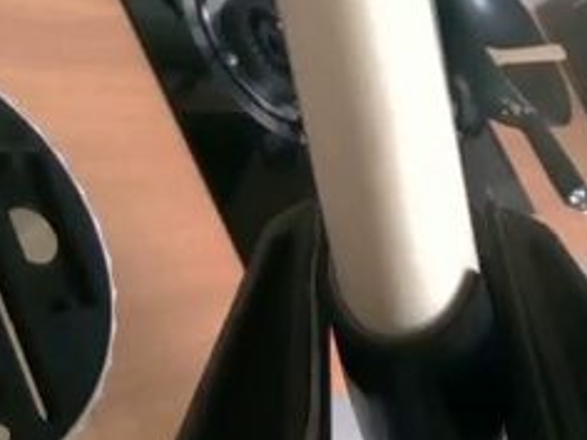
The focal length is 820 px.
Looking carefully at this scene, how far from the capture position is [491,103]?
972mm

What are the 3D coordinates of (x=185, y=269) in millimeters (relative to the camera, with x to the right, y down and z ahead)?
(-76, 35, 574)

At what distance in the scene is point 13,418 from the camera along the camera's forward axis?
7.77 inches

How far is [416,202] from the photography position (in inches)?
3.37

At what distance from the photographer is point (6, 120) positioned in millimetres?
246

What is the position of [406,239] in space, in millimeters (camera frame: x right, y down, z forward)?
(12, 2, 87)

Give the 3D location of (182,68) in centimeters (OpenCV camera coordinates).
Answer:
(-9.1, -12.4, 68.2)

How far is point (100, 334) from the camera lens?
23.3 centimetres

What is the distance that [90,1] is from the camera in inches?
24.80

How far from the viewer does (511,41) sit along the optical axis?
1.097 metres

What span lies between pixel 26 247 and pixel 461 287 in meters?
0.167

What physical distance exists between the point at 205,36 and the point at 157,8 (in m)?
0.051

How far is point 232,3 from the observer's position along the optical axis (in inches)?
29.58

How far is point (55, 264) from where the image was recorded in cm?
23.4

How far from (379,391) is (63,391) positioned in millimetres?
140
